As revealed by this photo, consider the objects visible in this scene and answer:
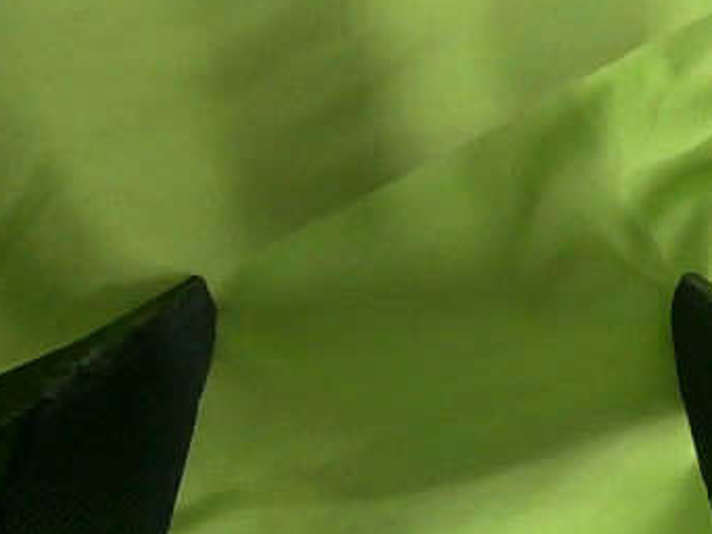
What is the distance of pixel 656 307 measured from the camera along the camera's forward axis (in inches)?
6.08

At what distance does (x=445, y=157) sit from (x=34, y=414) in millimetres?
79

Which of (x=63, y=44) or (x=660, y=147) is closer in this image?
(x=63, y=44)

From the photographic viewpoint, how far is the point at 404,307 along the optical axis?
149 millimetres

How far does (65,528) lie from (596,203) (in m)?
0.102

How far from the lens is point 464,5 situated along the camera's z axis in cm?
12.8

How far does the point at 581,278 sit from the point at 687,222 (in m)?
0.025

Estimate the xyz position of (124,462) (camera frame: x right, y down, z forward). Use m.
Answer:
(-0.031, 0.026, 0.117)

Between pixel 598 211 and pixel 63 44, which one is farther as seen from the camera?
pixel 598 211

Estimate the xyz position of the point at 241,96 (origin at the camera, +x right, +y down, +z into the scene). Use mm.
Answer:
(-18, -27, 130)

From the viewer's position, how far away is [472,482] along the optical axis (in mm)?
153

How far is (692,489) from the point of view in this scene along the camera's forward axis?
158mm

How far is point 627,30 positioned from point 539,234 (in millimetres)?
40

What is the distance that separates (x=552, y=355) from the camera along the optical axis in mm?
154

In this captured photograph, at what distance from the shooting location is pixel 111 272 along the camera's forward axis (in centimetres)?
13.7

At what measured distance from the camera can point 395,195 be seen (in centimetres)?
14.3

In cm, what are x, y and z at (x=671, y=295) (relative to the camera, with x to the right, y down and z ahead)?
(6.2, 0.6, 15.5)

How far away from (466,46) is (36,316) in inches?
3.21

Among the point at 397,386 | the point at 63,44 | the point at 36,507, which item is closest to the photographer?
the point at 36,507

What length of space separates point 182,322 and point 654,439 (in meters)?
0.089

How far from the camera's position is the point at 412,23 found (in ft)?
0.421

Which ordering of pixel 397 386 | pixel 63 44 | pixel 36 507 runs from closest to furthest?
1. pixel 36 507
2. pixel 63 44
3. pixel 397 386
